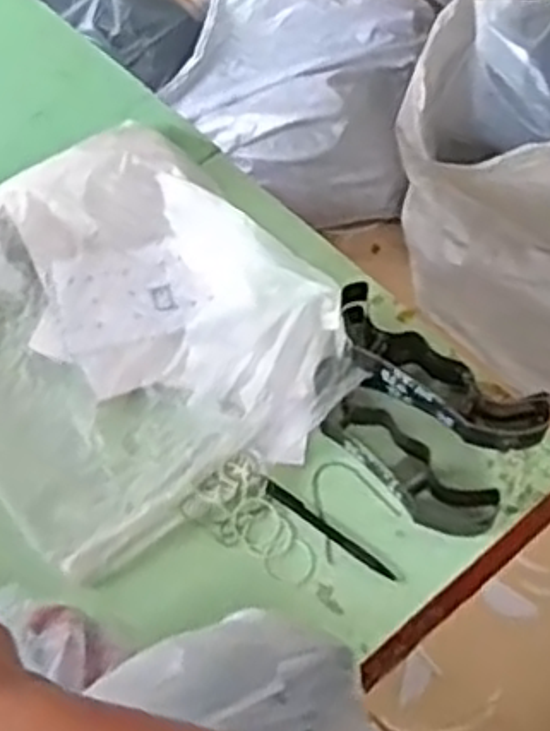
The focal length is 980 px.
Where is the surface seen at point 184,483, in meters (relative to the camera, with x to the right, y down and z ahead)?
(-0.083, 0.102, 0.896)

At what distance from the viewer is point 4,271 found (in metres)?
1.010

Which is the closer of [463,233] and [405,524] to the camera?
[405,524]

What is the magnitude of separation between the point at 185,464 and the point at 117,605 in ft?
0.437

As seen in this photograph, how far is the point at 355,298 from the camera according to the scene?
95.8cm

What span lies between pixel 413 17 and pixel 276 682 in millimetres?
1635

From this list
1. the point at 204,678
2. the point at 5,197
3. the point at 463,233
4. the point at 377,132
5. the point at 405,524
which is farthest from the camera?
the point at 377,132

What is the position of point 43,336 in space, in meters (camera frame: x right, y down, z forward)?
(-0.235, -0.031, 0.985)

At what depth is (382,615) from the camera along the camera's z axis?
0.848 meters

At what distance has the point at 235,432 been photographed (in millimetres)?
915

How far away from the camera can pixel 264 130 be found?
6.241 feet

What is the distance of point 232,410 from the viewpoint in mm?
928

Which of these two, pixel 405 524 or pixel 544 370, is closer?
pixel 405 524

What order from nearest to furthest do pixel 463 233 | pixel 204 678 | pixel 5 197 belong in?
pixel 204 678 < pixel 5 197 < pixel 463 233

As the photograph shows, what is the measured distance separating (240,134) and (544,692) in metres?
1.084

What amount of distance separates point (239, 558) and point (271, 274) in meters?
0.280

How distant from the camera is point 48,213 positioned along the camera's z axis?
1.039 metres

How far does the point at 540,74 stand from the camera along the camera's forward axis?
1.432m

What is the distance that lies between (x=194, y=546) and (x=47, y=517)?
0.441ft

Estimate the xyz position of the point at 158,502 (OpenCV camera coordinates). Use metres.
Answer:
(-0.105, 0.117, 0.888)

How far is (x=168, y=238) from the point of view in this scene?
103.7 cm

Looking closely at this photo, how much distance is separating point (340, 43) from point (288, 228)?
38.00 inches

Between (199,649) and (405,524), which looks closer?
(199,649)
